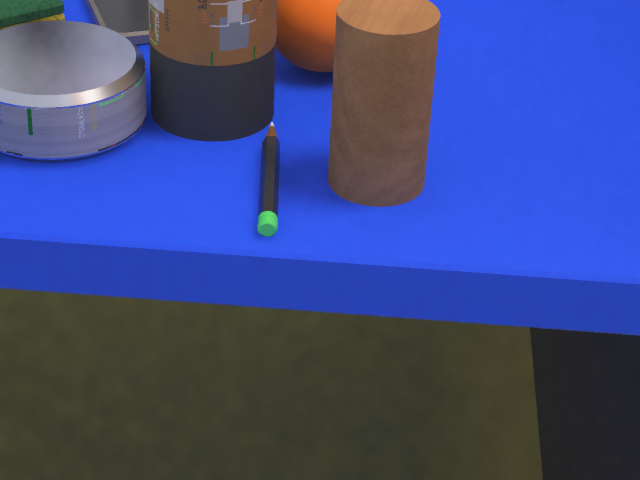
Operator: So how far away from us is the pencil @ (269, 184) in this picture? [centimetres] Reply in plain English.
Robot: Looking through the camera, the pencil @ (269, 184) is about 65.5 centimeters away.
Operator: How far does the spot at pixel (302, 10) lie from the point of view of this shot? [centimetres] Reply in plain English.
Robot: The distance from the camera to the spot at pixel (302, 10) comes out to 72.8 centimeters.
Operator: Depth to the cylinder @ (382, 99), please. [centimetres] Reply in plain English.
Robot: The cylinder @ (382, 99) appears at a camera distance of 62.9 centimeters.
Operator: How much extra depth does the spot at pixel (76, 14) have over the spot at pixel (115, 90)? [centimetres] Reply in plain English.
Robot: Measured from the camera, the spot at pixel (76, 14) sits behind the spot at pixel (115, 90) by 13.9 centimeters.
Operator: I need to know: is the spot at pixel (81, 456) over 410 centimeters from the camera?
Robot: Nope
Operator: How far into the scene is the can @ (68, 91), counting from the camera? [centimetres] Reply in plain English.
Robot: From where the picture was taken, the can @ (68, 91) is about 66.2 centimeters away.
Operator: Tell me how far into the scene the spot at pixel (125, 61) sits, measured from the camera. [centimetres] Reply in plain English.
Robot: In camera coordinates, the spot at pixel (125, 61) has a depth of 68.9 centimeters.
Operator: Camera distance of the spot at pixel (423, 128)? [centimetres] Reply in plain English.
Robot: The estimated depth of the spot at pixel (423, 128) from the camera is 64.7 centimeters.
